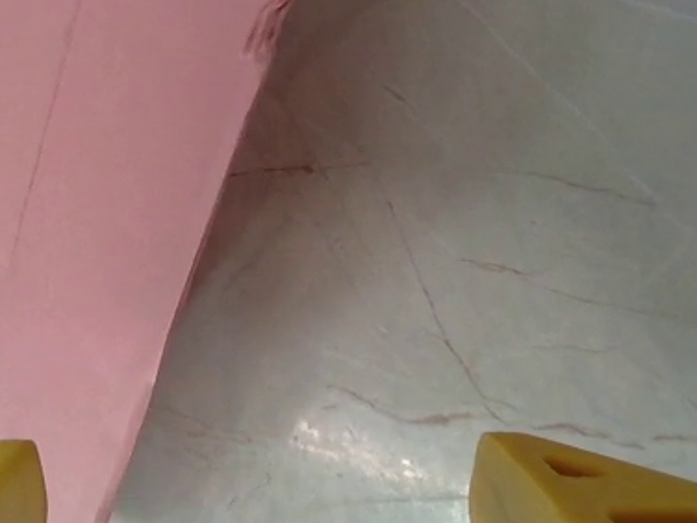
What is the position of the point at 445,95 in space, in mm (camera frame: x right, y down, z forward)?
(17, -29, 130)

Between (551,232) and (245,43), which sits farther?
(551,232)

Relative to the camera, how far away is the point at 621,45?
11.6cm

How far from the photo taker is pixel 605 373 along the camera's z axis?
0.413 ft

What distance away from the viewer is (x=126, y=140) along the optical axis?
0.116 meters

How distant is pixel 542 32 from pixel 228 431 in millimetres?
107

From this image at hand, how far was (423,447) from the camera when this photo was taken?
144mm

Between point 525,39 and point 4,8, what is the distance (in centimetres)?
9.3

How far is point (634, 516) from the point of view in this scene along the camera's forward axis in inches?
3.04

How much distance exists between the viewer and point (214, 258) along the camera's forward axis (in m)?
0.162

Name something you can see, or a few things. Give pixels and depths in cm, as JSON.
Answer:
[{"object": "paper box", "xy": [28, 125], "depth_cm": 12.6}]

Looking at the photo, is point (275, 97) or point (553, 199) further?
point (275, 97)

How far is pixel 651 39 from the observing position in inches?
4.49

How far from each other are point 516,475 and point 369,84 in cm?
7.8

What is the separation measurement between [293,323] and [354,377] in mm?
17

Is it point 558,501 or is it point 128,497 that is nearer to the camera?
point 558,501

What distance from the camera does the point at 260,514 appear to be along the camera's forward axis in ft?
0.548

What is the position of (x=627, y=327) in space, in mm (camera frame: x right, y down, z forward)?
(43, 10, 123)
